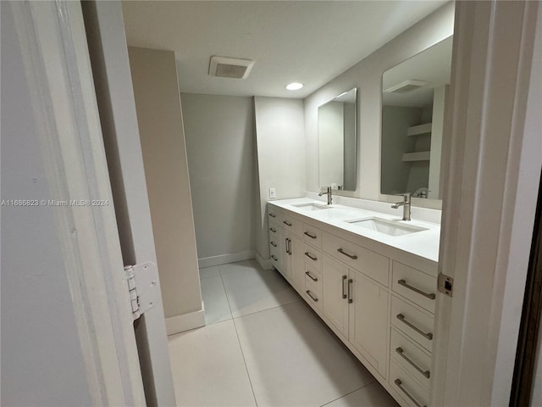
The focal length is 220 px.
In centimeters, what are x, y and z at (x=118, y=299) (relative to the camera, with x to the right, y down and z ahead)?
(-24, 15, 35)

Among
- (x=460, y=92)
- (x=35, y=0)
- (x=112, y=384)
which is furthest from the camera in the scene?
(x=460, y=92)

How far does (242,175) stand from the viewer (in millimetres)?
2951

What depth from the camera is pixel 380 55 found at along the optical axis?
1.70 meters

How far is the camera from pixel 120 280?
0.35 m

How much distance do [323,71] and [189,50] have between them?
1176 mm

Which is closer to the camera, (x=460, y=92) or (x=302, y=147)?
(x=460, y=92)

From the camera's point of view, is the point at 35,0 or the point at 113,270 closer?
the point at 35,0

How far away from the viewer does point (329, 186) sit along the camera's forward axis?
2.51m

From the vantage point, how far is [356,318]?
134 cm

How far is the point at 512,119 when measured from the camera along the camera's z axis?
500 millimetres

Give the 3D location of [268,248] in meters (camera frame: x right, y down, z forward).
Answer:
(-0.04, 0.59, 2.86)

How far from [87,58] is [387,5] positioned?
1.61 metres

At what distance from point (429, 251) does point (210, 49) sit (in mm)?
1895

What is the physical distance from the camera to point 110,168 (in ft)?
1.21

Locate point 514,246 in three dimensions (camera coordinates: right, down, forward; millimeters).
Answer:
(596, 105, 539)

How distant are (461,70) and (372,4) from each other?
3.39 feet

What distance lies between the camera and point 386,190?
1.79 m

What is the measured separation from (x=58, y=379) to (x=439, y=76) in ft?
6.34

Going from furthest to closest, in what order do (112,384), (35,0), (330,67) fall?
1. (330,67)
2. (112,384)
3. (35,0)

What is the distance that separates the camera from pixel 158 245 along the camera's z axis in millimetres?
1738

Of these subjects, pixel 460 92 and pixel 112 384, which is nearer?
pixel 112 384

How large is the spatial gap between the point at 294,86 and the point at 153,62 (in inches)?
53.7
